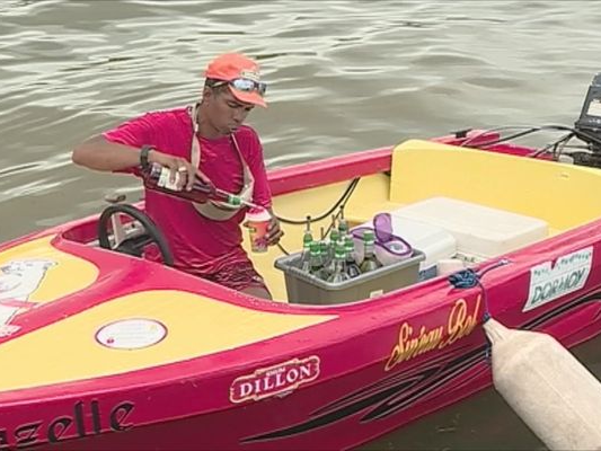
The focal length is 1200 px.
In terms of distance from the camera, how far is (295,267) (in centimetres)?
481

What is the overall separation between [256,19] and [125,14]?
4.51 feet

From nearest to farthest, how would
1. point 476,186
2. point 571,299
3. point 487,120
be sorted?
point 571,299 → point 476,186 → point 487,120

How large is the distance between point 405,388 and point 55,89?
20.1 ft

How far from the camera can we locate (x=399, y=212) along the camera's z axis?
5.89m

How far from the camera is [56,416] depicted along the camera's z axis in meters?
3.80

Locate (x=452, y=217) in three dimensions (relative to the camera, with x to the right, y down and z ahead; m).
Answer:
(0.74, -0.04, 5.83)

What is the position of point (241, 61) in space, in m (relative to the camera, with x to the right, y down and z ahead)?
(-0.23, -0.65, 4.77)

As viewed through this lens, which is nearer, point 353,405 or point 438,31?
point 353,405

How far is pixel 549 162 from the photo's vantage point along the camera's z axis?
6.31 metres

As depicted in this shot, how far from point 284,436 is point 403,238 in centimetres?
130

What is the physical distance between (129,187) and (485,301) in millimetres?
3821

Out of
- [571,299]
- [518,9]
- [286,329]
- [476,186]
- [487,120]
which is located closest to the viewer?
[286,329]

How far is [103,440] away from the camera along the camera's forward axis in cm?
397

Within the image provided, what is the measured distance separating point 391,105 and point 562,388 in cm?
591

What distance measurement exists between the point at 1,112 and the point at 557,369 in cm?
634

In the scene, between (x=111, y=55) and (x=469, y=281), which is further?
(x=111, y=55)

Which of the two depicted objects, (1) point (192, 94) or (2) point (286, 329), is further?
(1) point (192, 94)

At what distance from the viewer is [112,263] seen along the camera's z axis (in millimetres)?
4715

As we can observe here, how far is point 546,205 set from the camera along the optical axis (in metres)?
6.31

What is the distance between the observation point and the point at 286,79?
409 inches

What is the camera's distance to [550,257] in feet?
16.3

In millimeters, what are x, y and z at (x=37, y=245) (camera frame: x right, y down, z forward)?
(-1098, 82, 5024)
